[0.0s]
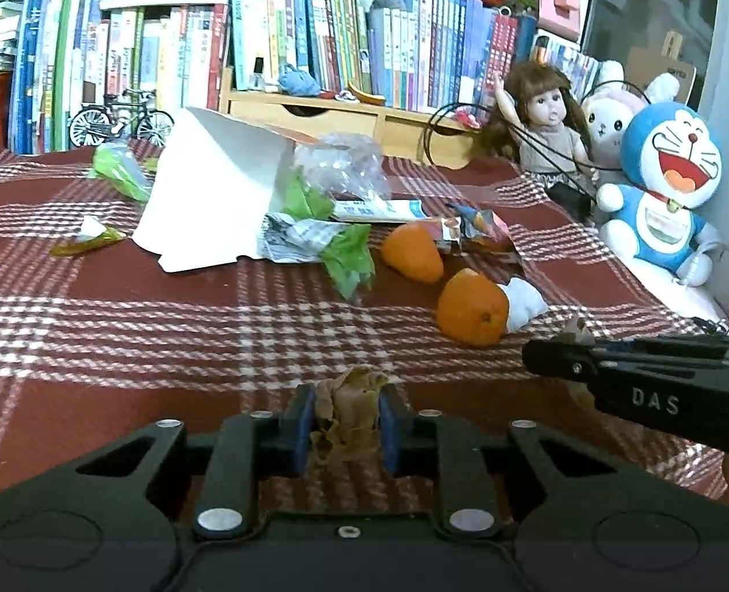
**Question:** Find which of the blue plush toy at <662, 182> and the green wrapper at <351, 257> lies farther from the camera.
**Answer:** The blue plush toy.

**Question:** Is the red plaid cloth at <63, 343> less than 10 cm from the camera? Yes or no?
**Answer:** No.

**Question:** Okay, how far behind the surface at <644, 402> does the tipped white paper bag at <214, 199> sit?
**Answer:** Around 18.4 cm.

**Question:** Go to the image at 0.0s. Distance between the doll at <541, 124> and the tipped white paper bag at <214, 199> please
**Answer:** Around 53.6 cm.

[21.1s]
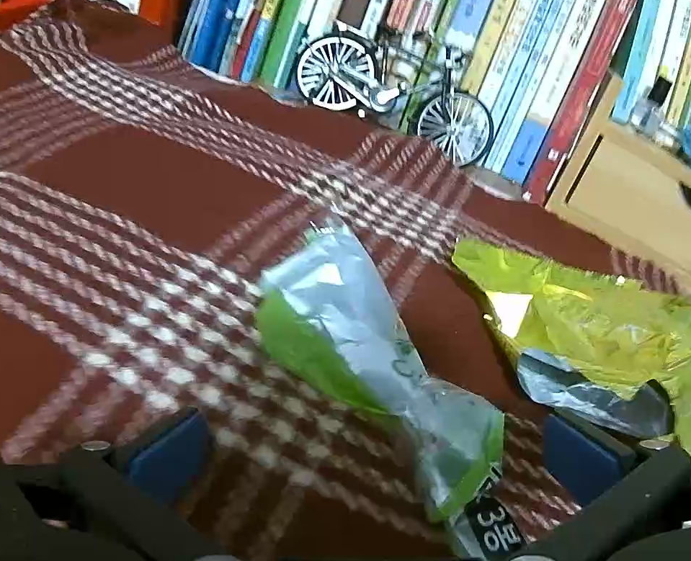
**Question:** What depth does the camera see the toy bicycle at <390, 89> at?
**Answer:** Around 43.1 cm.

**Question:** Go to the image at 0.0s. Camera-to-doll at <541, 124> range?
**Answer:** Around 60.5 cm.

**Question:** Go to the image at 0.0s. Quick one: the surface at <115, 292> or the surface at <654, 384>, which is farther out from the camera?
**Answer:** The surface at <115, 292>.

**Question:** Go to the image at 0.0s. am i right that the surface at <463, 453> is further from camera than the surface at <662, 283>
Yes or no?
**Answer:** No.

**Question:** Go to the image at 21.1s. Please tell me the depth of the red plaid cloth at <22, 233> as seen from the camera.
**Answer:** Around 19.8 cm.

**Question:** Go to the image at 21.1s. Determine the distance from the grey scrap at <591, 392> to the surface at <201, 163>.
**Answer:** Around 22.9 cm.

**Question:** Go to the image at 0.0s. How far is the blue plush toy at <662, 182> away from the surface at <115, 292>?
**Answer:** Around 62.6 cm.

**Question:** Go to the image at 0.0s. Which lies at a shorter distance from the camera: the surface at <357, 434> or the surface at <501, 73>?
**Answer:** The surface at <357, 434>.

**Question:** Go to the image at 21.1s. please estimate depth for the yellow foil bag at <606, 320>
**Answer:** Around 21.6 cm.

